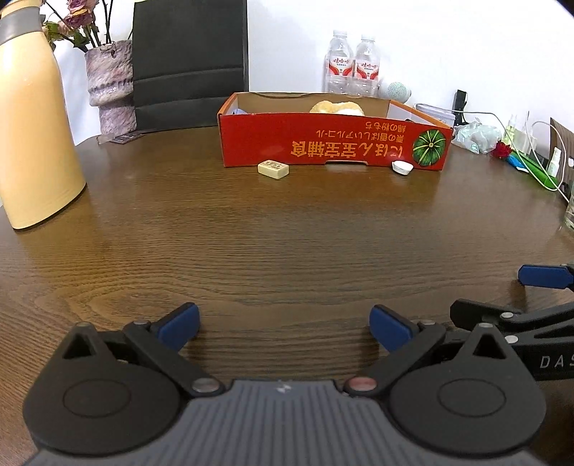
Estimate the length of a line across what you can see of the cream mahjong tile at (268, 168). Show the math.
Physical size ≈ 3.8 cm
Edge pixels: (257, 165), (288, 174)
Apparent size = √((288 - 257)² + (174 - 165)²) = 32 px
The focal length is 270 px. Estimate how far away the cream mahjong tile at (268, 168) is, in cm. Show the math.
Depth = focal length · physical size / apparent size = 270 · 3.8 / 32 = 32.1 cm
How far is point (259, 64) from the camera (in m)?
0.538
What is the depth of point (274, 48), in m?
0.513
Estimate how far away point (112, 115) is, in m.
0.481
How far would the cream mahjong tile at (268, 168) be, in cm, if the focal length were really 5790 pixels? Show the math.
Depth = focal length · physical size / apparent size = 5790 · 3.8 / 32 = 687.6 cm
